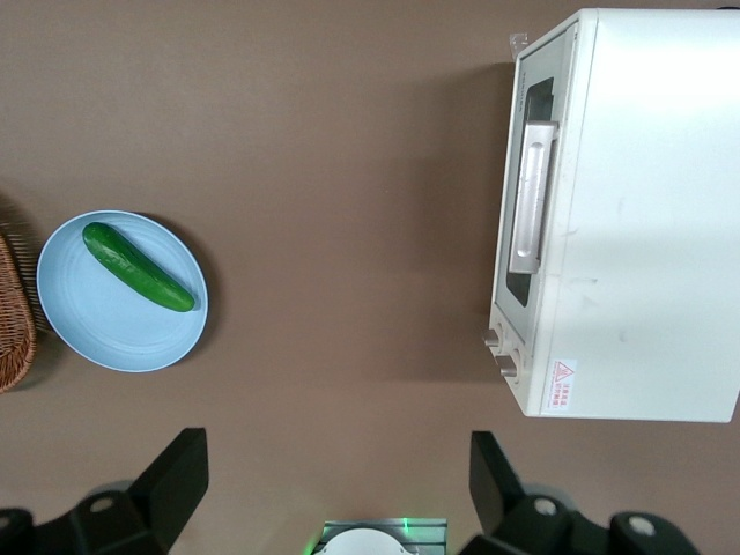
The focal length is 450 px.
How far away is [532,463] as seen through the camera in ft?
2.27

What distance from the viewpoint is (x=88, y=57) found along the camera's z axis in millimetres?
528

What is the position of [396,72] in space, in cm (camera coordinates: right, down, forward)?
(2.5, -24.8, 53.5)

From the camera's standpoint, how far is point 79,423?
670 millimetres

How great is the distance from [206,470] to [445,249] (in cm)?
49.4

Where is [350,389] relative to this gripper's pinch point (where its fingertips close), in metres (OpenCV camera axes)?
(-0.026, 0.110, 0.501)

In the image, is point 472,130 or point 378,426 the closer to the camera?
point 472,130

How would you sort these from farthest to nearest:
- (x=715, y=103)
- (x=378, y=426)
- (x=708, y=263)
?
(x=378, y=426), (x=708, y=263), (x=715, y=103)

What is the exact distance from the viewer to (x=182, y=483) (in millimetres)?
119

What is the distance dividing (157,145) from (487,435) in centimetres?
56.6

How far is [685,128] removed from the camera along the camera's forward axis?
1.162 feet

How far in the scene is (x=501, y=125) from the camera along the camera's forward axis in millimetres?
552

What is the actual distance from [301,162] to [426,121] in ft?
0.54

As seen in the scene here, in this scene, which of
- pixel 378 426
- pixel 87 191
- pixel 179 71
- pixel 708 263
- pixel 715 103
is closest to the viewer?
pixel 715 103

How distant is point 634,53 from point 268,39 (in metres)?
0.39

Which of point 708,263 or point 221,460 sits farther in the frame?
point 221,460

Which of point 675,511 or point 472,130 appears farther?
point 675,511

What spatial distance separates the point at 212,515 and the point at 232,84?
65.4cm

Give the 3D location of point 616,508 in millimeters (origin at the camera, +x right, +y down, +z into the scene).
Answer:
(392, 373, 715)

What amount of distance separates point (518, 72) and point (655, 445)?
0.59 meters

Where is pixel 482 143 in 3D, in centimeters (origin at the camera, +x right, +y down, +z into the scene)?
(13.5, -16.9, 55.9)

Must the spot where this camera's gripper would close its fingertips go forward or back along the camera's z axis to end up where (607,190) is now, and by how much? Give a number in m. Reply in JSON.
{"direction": "forward", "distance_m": 0.215}

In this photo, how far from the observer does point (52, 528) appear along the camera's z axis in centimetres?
9.5

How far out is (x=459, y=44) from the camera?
52.6 cm

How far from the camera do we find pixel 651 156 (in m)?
0.36

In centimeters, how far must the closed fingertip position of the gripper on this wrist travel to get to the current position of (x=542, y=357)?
30.9

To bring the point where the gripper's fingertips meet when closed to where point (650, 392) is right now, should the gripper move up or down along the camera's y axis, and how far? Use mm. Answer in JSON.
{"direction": "down", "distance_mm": 56}
